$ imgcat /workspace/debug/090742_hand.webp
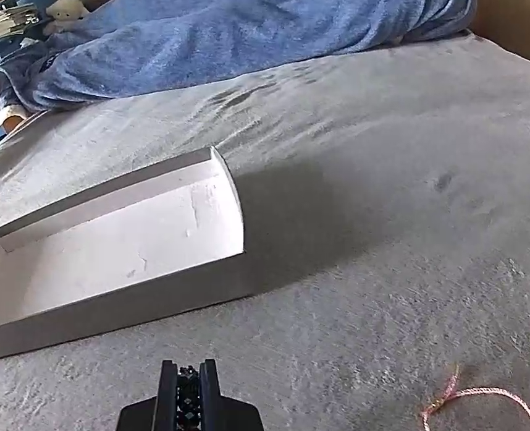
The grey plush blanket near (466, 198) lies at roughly 304 millimetres from the camera.
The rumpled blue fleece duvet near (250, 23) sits 870 millimetres from the camera.
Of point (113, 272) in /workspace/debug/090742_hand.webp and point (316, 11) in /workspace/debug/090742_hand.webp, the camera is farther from point (316, 11) in /workspace/debug/090742_hand.webp.
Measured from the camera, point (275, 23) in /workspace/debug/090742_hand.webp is 866 millimetres away.
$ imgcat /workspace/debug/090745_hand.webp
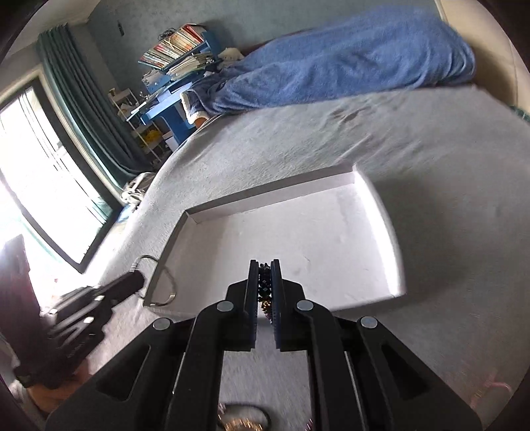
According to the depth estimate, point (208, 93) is 861 millimetres from the camera.
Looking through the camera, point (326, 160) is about 350 millimetres away.
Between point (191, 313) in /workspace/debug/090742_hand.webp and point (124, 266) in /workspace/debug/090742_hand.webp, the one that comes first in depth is point (191, 313) in /workspace/debug/090742_hand.webp.
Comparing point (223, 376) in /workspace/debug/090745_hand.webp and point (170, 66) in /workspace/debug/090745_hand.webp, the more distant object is point (170, 66) in /workspace/debug/090745_hand.webp.
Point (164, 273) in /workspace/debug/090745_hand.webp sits 272 millimetres from the camera.
